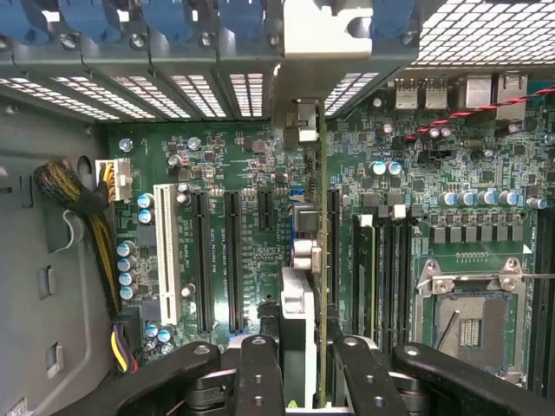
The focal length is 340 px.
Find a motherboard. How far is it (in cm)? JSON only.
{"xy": [260, 156], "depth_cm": 21.3}
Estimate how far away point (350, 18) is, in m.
0.10
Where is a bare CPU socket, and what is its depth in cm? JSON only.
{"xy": [472, 321], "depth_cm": 22.9}
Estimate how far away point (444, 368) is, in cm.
9.1
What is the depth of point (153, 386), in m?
0.08
